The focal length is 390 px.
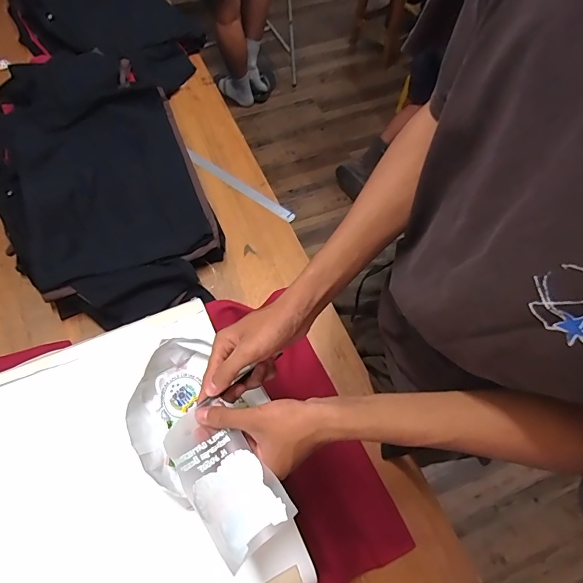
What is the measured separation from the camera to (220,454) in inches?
14.89

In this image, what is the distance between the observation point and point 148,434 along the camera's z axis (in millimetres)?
491

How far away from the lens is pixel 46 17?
1.078 meters

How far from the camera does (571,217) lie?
22.7 cm

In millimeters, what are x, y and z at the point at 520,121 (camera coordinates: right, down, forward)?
(149, -111, 264)

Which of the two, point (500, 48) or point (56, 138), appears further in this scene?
point (56, 138)

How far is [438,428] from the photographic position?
36.1cm

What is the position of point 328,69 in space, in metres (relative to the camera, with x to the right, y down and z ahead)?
(0.217, -1.337, 2.412)

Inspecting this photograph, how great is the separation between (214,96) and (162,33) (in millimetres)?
588

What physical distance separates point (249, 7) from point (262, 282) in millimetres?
1709

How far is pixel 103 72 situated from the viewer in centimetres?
95.9

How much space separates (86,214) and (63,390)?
0.425m

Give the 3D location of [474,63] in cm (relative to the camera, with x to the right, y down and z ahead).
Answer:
(13.5, -16.9, 30.0)

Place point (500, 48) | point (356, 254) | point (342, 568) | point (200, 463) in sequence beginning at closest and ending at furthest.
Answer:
point (500, 48), point (200, 463), point (356, 254), point (342, 568)

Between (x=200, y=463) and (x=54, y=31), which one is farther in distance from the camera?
(x=54, y=31)

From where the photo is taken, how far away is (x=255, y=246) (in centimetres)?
84.0

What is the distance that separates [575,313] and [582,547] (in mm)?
1540

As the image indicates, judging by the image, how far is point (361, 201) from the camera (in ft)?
1.422

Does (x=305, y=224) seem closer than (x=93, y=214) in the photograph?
No

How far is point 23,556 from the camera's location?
43.4cm

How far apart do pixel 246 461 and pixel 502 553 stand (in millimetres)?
1344

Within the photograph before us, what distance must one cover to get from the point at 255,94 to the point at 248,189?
1513 mm

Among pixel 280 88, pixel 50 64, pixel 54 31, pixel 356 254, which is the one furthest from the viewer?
pixel 280 88
